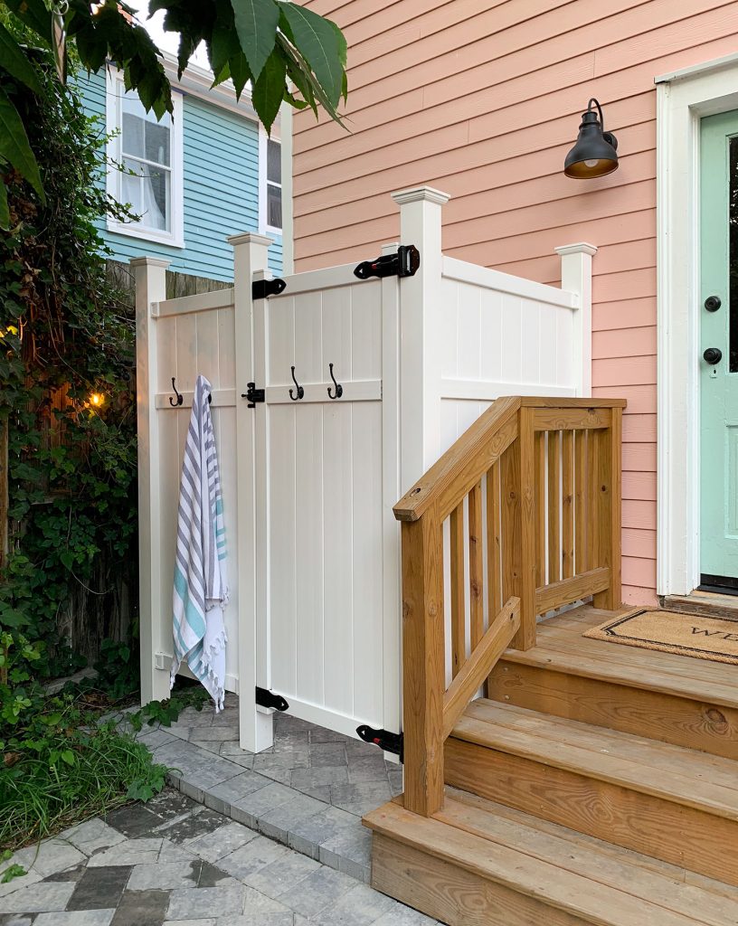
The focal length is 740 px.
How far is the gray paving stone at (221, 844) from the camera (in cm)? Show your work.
Endpoints: (190, 854), (250, 830)
True span: about 20.0 cm
Span in the image = sqrt((250 - 190)^2 + (854 - 830)^2) = 65 px
Depth = focal length * true span / span in the image = 740 * 20.0 / 65 = 227.7 cm
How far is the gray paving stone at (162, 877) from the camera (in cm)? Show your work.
Endpoints: (128, 884), (195, 881)
True span: about 18.8 cm
Span in the image = sqrt((195 - 128)^2 + (884 - 881)^2) = 67 px
Depth = focal length * true span / span in the image = 740 * 18.8 / 67 = 207.6 cm
